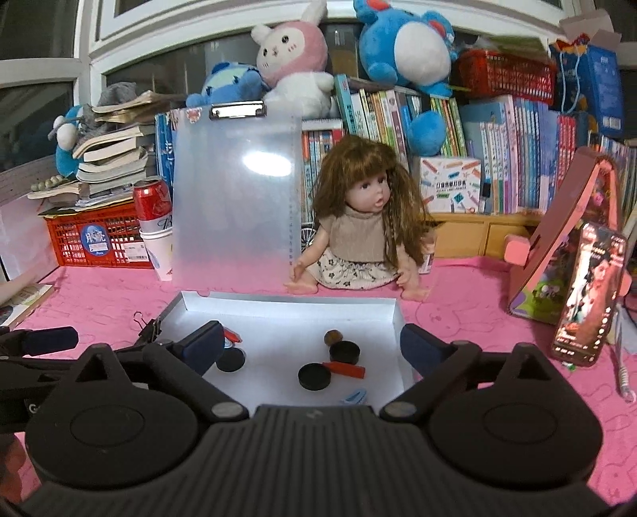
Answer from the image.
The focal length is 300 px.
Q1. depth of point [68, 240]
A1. 555 mm.

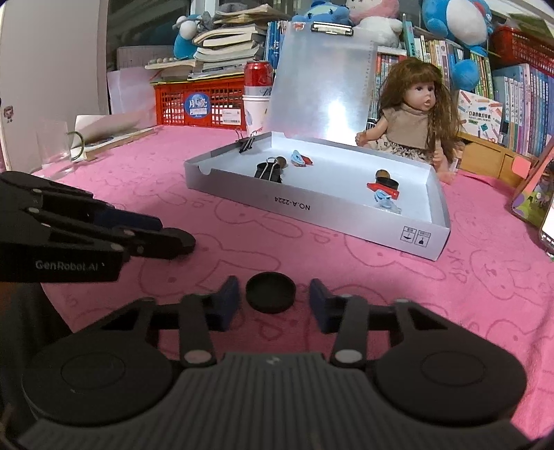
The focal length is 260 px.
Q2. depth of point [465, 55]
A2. 392 mm.

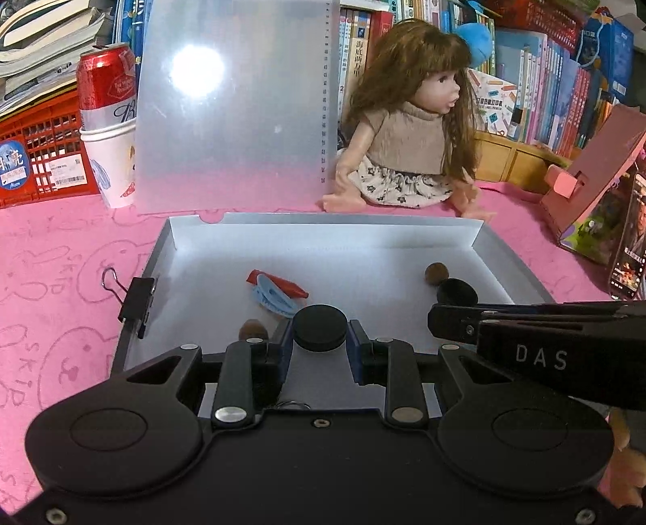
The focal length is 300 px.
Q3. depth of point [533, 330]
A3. 76 mm.

